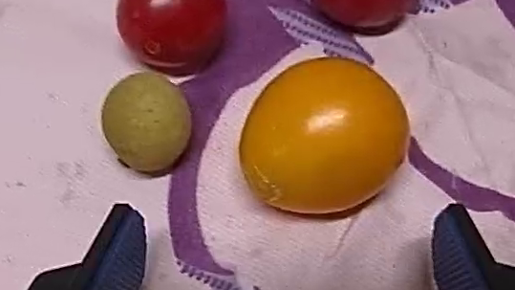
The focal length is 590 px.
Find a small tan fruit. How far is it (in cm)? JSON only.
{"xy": [144, 121], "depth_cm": 13.5}
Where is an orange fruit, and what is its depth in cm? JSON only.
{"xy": [323, 134], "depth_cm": 12.3}
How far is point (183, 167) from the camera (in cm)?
14.6
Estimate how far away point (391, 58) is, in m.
0.17
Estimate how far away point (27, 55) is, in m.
0.17
